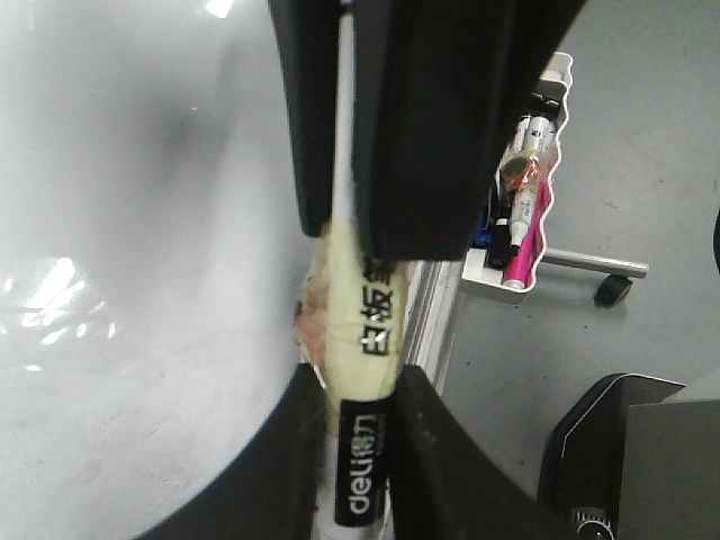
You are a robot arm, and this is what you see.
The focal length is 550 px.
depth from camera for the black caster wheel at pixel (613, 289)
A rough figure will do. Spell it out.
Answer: one hundred eight centimetres
